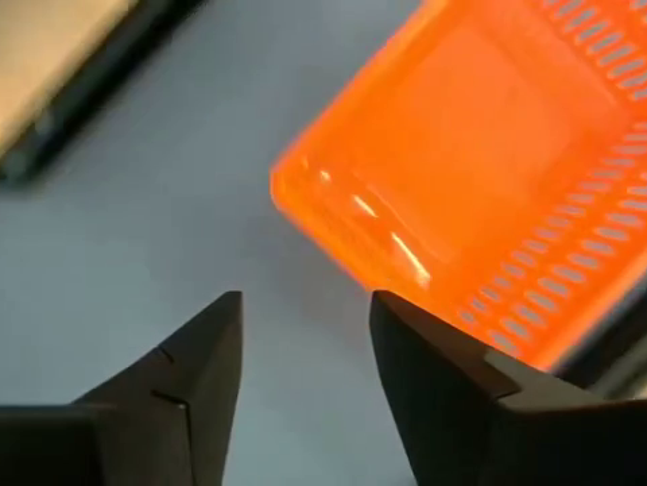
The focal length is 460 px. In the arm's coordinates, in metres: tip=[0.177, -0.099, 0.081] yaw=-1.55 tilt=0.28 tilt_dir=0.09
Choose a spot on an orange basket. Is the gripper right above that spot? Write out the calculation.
Orange basket: pixel (522, 176)
Spot straight below the gripper: (304, 275)
Offset right in the image ≈ 0.091 m
Offset up in the image ≈ 0.042 m
Image right, in the arm's axes = (cos(yaw), sin(yaw)) = (cos(-1.55), sin(-1.55)) = (0.021, -1.000)
Image up, in the arm's axes = (-sin(yaw), cos(yaw)) = (1.000, 0.021)
Move = offset right × image right + offset up × image up = 0.091 × (0.021, -1.000) + 0.042 × (1.000, 0.021) = (0.044, -0.090) m
Goal = tip + move = (0.177, -0.099) + (0.044, -0.090) = (0.221, -0.189) m
Distance to move = √(0.044² + (-0.090)²) = 0.100 m
Lined up (within 0.02 m)? 0.100 ≥ 0.02, so no
